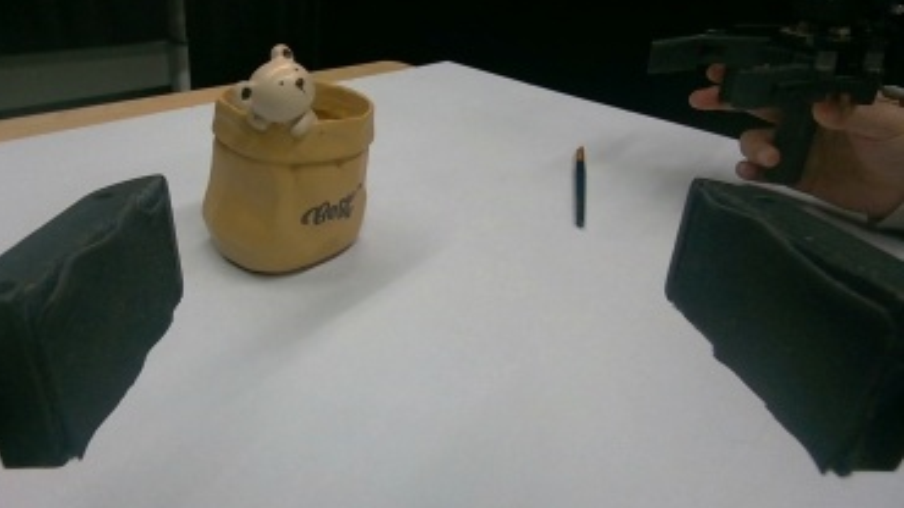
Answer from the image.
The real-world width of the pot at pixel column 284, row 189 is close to 7.1 centimetres.
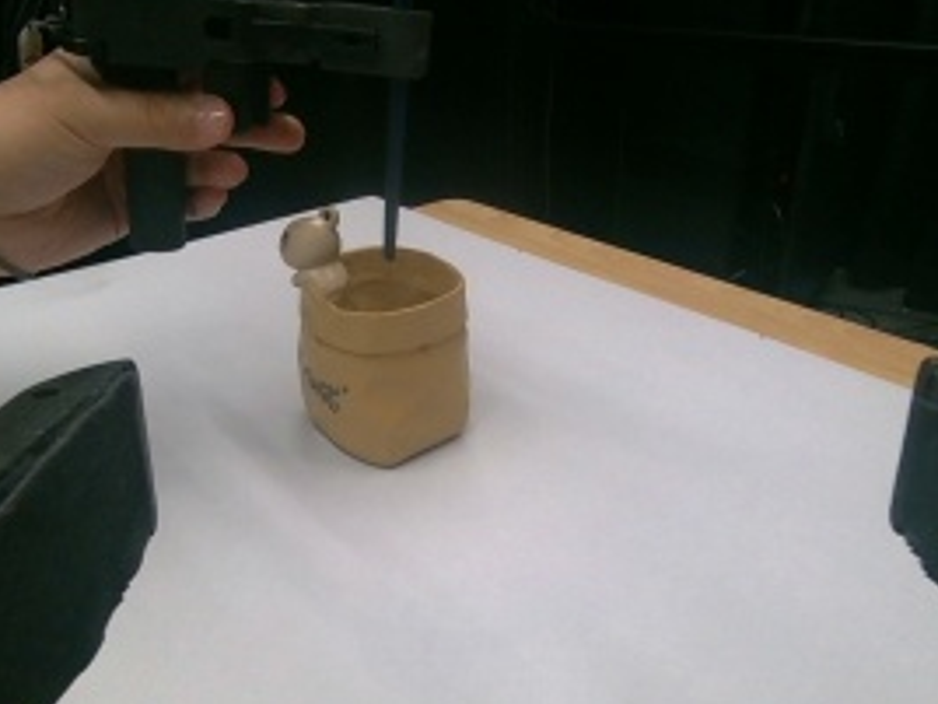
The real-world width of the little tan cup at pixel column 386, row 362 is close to 7.7 centimetres.
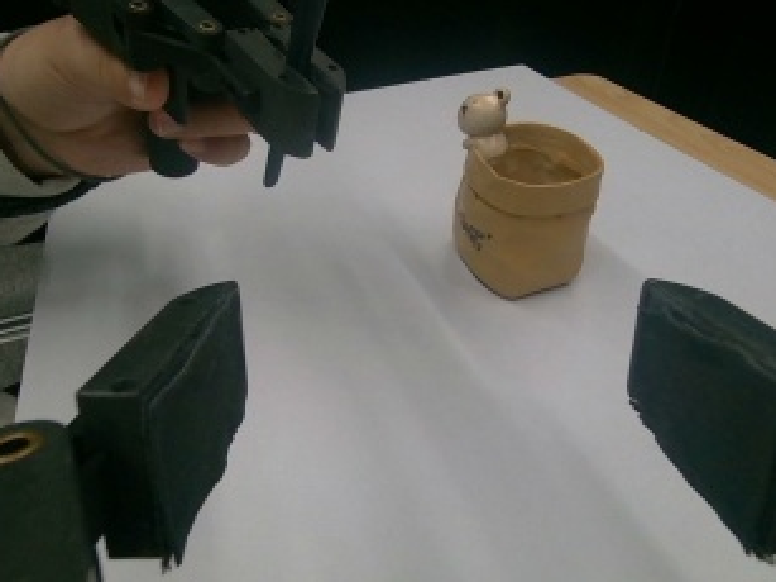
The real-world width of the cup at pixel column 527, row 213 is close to 7.5 centimetres.
